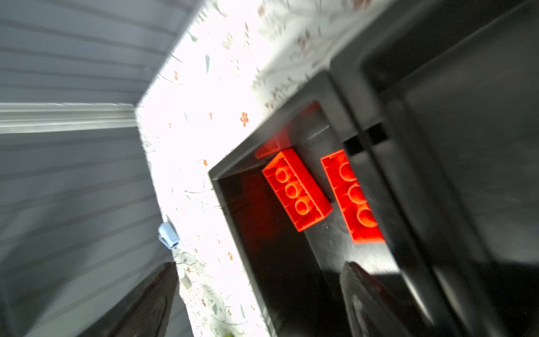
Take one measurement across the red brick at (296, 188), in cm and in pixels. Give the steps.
Real span ≈ 3.6 cm
Edge pixels: (278, 199), (313, 178)
Span in the image = √((313 − 278)² + (199 − 178)²) = 41 px
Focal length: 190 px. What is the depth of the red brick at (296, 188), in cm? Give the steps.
Distance from the camera = focal length × real span / span in the image = 190 × 3.6 / 41 = 16.7 cm
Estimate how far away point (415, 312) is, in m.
0.081
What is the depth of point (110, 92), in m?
0.446
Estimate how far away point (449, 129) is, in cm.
11.3
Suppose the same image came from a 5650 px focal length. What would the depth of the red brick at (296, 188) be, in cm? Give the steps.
Distance from the camera = focal length × real span / span in the image = 5650 × 3.6 / 41 = 496.1 cm
